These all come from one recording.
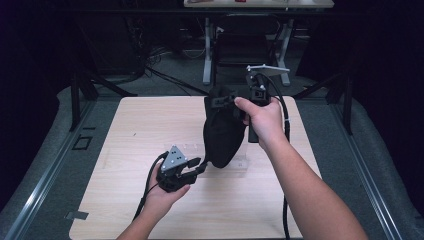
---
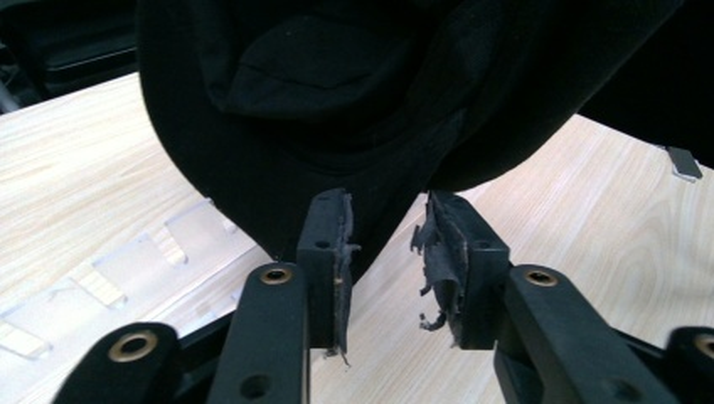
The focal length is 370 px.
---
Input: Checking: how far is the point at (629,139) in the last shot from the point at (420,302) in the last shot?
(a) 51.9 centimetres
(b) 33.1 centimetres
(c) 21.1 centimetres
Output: b
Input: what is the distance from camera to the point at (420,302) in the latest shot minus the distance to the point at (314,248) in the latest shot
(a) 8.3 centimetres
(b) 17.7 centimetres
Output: b
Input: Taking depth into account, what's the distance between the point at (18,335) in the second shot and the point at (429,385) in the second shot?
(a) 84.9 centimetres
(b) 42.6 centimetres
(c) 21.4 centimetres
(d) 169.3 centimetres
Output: c
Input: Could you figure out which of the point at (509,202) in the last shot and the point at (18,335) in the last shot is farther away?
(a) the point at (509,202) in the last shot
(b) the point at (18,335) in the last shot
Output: a
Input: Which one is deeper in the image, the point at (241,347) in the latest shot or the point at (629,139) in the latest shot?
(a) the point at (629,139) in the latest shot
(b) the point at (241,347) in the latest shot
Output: a
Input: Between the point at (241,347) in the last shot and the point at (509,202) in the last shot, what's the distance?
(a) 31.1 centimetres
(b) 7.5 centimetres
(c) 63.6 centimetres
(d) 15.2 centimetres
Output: a
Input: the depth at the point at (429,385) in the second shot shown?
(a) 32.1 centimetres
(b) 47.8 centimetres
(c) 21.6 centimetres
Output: c
